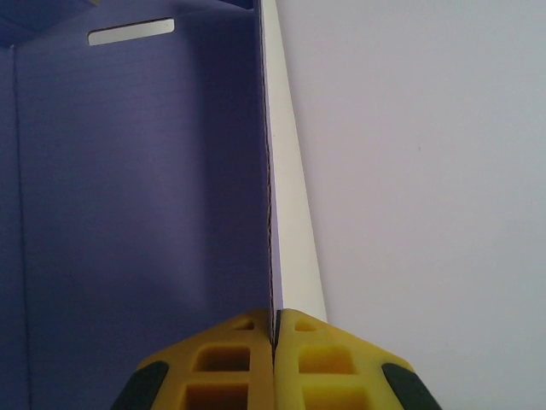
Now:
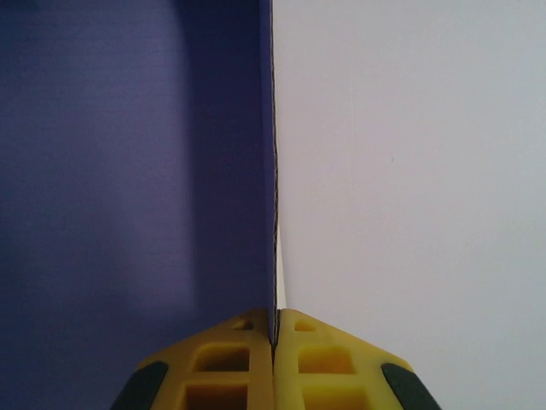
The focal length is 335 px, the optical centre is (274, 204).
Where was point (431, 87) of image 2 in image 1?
[453, 73]
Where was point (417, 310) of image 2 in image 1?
[458, 298]
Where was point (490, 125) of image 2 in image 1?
[520, 104]
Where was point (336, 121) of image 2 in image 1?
[360, 116]
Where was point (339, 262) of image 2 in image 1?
[374, 254]
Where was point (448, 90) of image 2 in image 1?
[471, 73]
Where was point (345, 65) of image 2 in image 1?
[364, 60]
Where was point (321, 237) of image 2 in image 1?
[354, 230]
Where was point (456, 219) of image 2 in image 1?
[492, 204]
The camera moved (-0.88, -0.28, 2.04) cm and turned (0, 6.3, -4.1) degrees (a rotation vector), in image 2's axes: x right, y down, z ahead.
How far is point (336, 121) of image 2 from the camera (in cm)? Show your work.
In image 1: (360, 116)
Lens distortion: small
Without the rotation = (360, 116) rotated by (0, -6.3, 4.1) degrees = (328, 123)
Parallax in x = 328 - 336 = -8 px, too small to triangulate
Depth ≈ 47.1 cm
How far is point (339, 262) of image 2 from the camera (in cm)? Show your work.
In image 1: (374, 254)
Lens distortion: small
Without the rotation = (374, 254) rotated by (0, -6.3, 4.1) degrees = (331, 258)
Parallax in x = 331 - 339 = -8 px, too small to triangulate
Depth ≈ 53.8 cm
